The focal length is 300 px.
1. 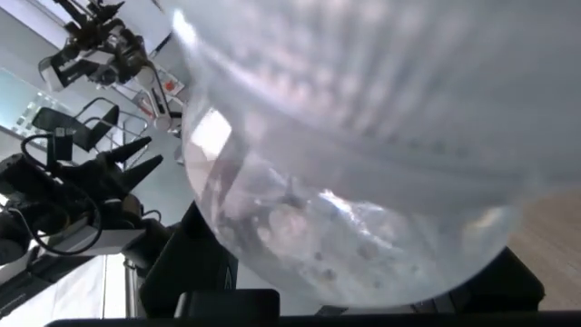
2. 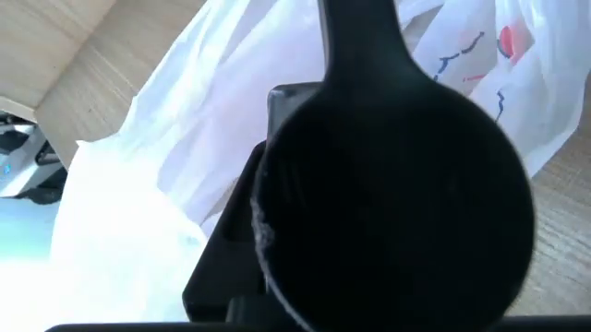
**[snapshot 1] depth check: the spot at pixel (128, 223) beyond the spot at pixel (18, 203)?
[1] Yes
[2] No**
1

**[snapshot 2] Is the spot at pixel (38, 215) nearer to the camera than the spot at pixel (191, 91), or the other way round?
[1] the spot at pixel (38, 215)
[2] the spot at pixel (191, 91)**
2

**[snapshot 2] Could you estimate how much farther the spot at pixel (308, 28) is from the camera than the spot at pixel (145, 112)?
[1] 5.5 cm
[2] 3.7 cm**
2

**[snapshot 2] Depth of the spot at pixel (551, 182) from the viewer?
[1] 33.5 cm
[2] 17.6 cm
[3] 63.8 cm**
2

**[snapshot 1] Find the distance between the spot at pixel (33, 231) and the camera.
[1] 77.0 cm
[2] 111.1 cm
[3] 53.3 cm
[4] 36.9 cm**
3

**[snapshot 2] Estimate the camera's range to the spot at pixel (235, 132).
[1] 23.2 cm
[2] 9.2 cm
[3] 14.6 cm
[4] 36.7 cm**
1

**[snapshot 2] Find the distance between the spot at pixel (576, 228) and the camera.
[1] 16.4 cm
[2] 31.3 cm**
1

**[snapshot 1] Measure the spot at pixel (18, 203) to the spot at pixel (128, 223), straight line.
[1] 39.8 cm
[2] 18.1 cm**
2

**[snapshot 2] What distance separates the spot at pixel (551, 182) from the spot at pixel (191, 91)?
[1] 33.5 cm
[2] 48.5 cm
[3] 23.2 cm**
3

